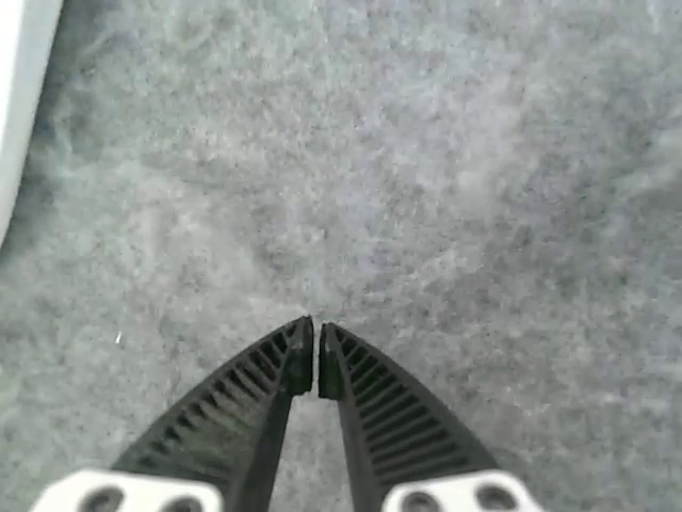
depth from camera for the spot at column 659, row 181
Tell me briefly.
The depth is 15.4 cm.
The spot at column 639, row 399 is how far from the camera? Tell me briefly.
14.9 cm from the camera.
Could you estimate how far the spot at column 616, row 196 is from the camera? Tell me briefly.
The depth is 15.4 cm.
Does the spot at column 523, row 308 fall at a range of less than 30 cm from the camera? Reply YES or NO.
YES
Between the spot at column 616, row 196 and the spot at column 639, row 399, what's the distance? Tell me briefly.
approx 6.4 cm
